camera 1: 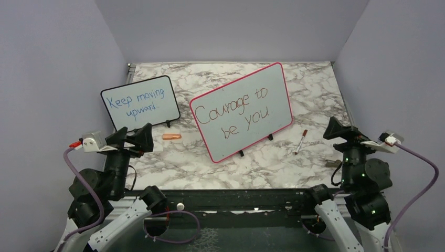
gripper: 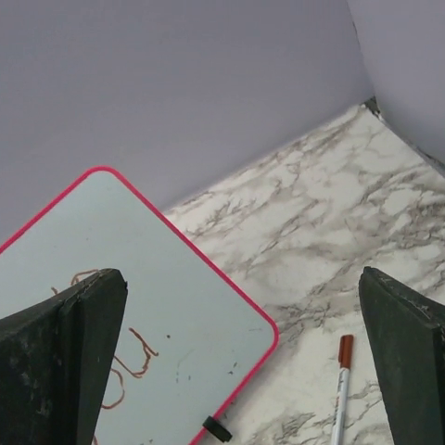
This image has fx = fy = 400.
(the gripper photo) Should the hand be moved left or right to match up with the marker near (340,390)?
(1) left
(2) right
(2) right
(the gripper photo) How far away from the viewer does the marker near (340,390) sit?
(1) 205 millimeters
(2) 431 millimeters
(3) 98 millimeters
(2) 431 millimeters
